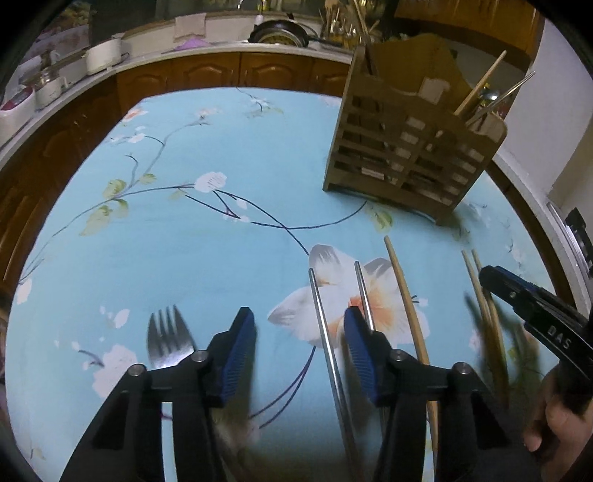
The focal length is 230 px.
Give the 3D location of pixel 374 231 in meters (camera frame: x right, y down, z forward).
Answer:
(0.065, -0.020, 0.192)

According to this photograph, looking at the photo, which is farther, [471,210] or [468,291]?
[471,210]

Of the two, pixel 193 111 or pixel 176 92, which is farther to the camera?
pixel 176 92

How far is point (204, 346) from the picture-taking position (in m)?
0.12

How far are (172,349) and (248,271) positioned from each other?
7.2 centimetres

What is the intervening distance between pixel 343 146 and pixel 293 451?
22.0 centimetres

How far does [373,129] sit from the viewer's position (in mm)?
155

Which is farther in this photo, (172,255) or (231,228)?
(231,228)

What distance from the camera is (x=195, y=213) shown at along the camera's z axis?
171 mm

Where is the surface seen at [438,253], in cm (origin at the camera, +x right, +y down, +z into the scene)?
(13.4, -0.1, 19.3)

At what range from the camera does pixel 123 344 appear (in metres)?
0.10

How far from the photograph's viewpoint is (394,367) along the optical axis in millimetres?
73

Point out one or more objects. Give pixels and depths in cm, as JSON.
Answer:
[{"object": "blue floral counter", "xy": [185, 241], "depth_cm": 15.5}]

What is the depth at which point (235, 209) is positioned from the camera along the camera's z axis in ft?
0.59

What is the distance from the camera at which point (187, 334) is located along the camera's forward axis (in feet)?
0.39

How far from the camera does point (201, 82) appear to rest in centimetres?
81.3

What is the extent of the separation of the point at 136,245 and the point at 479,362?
0.30m

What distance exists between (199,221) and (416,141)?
0.615 feet
